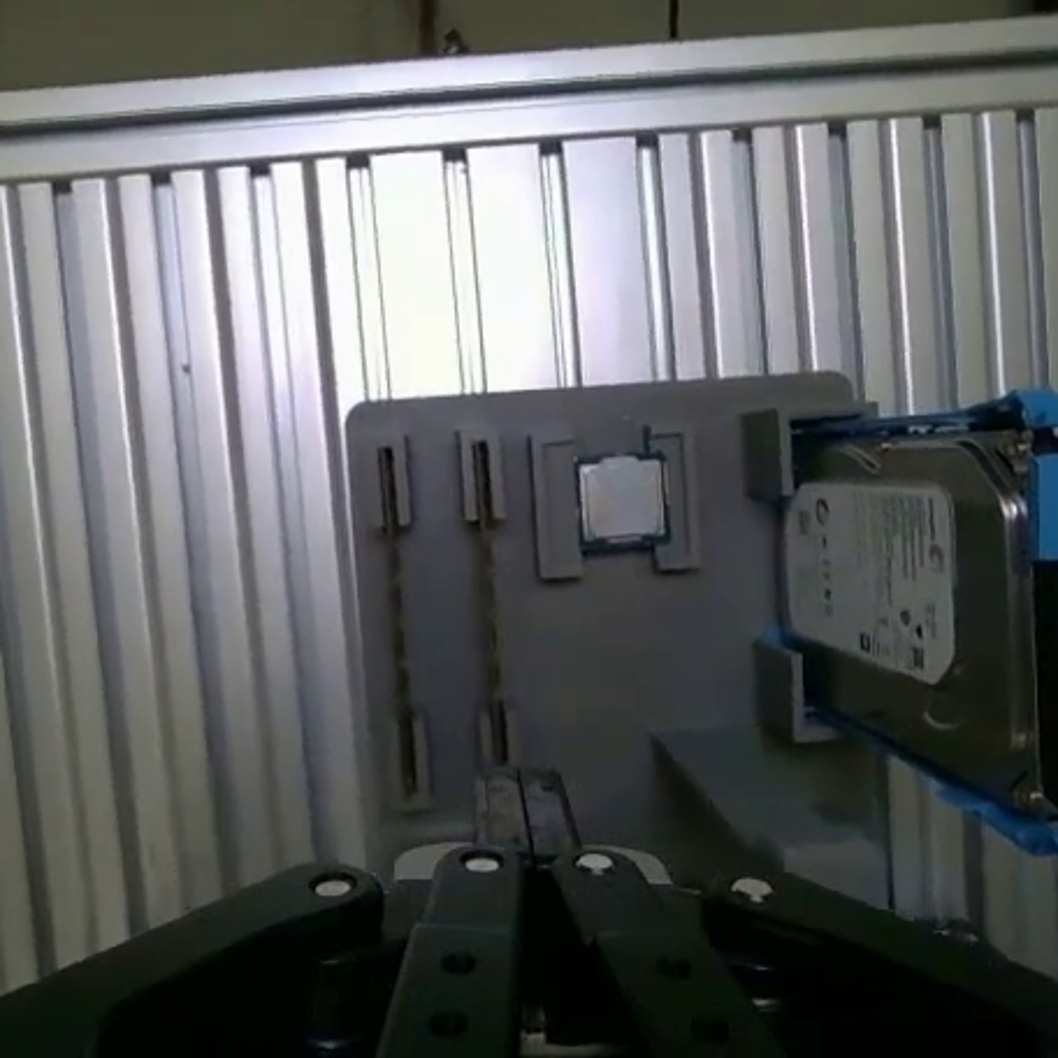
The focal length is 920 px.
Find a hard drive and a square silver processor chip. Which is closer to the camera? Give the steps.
Hard drive: at (938, 604), depth ≈ 26.2 cm
Square silver processor chip: at (622, 488), depth ≈ 35.8 cm
Compare the depths: 26.2 < 35.8
Closer: hard drive
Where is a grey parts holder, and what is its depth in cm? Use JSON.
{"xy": [567, 546], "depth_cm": 36.1}
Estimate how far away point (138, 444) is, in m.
0.372
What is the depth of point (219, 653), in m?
0.377
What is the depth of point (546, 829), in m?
0.137
